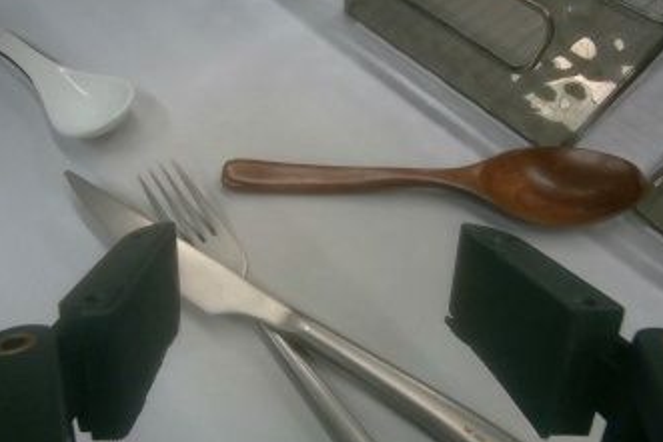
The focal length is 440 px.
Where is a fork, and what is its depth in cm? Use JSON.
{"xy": [201, 229], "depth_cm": 20.0}
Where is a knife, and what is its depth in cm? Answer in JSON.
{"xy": [215, 289], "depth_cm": 17.7}
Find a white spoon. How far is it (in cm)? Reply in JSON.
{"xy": [87, 99], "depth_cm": 23.2}
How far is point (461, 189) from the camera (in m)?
0.197
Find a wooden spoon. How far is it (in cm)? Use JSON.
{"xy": [557, 185], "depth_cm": 18.5}
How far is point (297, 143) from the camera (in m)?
0.222
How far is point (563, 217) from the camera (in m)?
0.183
